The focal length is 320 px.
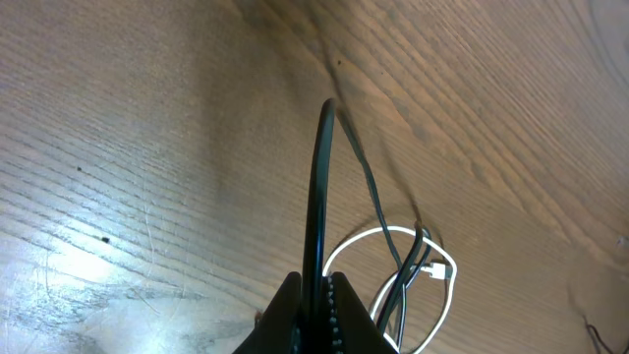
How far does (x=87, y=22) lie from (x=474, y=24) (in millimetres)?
295

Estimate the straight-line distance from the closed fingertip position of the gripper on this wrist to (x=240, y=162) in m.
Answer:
0.143

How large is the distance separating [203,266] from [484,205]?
0.885 ft

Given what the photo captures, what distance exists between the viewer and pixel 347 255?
266mm

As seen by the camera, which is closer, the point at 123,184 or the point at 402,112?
the point at 123,184

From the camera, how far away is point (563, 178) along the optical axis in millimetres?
368

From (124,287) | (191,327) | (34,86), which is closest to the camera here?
(34,86)

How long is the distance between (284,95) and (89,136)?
0.400ft

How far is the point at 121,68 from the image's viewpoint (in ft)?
0.610

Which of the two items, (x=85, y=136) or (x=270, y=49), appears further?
(x=270, y=49)

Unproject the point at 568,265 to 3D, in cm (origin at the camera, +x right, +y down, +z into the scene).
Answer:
(31.7, 11.2, 39.8)

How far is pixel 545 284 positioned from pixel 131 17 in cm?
49.1

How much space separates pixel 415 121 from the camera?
0.899ft

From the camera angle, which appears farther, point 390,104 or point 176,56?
point 390,104

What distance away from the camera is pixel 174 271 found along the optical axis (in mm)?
214

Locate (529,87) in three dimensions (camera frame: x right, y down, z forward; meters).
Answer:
(0.218, -0.093, 0.324)

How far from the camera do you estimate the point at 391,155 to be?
27.0cm

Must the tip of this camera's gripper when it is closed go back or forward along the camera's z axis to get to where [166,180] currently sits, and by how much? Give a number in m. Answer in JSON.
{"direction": "forward", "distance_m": 0.109}

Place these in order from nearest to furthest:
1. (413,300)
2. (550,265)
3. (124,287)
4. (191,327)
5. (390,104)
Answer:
(124,287)
(191,327)
(390,104)
(413,300)
(550,265)

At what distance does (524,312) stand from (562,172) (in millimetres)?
170

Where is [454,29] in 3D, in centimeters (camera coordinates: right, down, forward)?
(12.0, -12.9, 27.7)

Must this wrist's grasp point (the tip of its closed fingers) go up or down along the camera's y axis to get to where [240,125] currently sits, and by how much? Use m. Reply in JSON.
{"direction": "up", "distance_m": 0.069}

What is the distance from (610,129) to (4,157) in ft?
1.899

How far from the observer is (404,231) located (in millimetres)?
286

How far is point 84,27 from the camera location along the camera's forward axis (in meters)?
0.177

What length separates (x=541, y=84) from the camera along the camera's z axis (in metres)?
0.330

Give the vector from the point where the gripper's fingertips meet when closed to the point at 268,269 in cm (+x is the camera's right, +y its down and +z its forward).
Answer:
(-3.5, 3.6, 14.5)
